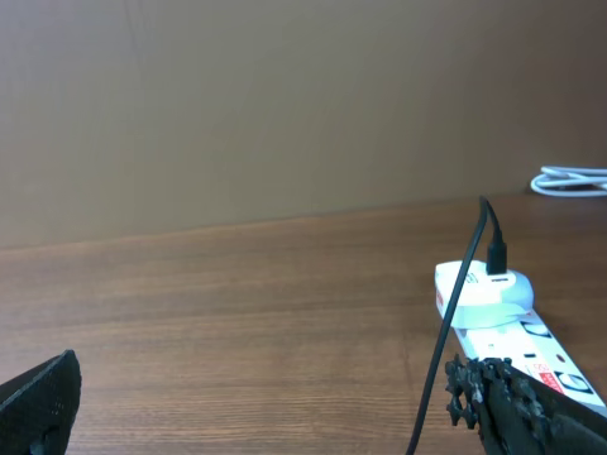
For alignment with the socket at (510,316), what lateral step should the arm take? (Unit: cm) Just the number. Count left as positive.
-18.0
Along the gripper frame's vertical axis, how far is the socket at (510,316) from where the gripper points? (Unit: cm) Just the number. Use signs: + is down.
12.5
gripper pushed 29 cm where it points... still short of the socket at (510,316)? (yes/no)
no
